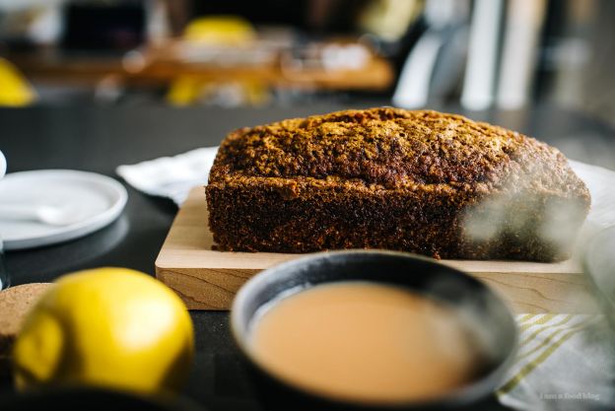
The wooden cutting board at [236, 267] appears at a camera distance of 45.3 centimetres.
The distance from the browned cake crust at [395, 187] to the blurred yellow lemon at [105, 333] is 18.6 centimetres.
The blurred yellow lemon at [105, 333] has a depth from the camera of 34.3 centimetres.
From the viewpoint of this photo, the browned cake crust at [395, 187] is 46.1 centimetres away.
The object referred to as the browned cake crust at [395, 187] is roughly 21.1 centimetres long.
